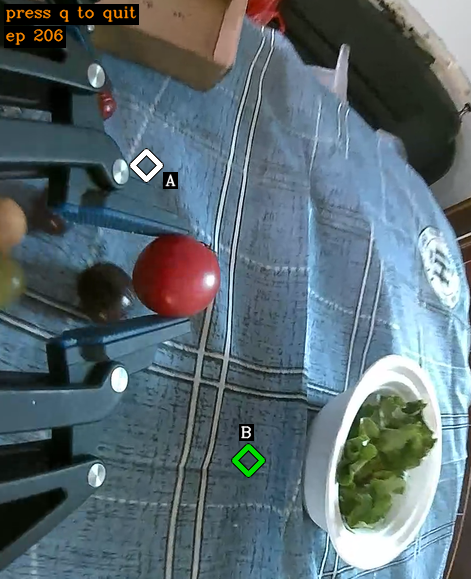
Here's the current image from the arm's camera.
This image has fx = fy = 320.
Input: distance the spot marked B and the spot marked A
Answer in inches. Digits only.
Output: 7.4
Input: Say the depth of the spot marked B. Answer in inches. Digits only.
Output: 6.7
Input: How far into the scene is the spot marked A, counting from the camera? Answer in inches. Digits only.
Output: 7.3
